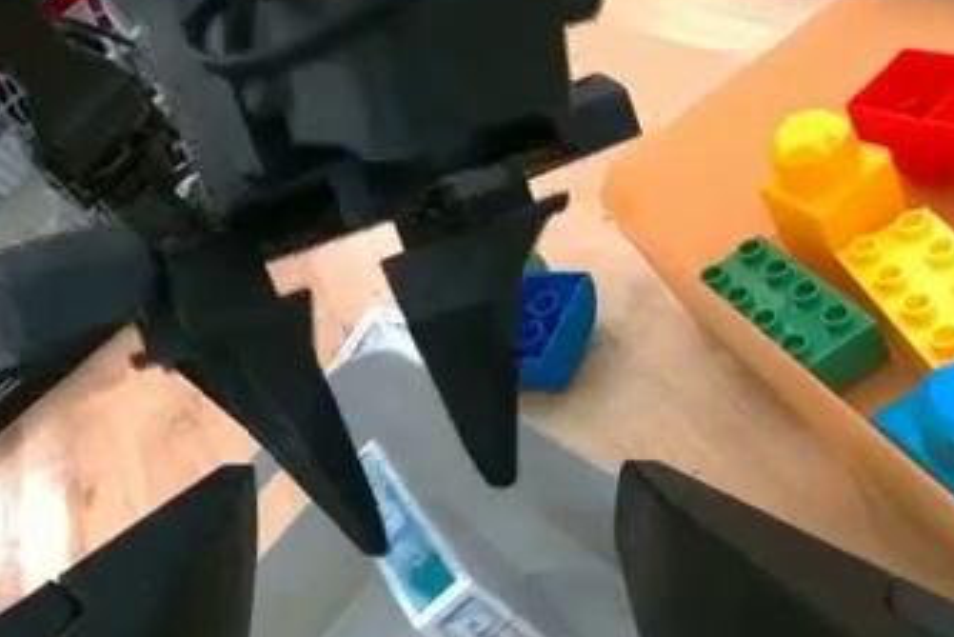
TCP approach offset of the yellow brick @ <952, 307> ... 17 cm
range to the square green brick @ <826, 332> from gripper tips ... 24 cm
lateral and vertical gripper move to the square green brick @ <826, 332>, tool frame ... Right: 15 cm, down: 5 cm
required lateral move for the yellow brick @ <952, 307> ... Right
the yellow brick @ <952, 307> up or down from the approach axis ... Down
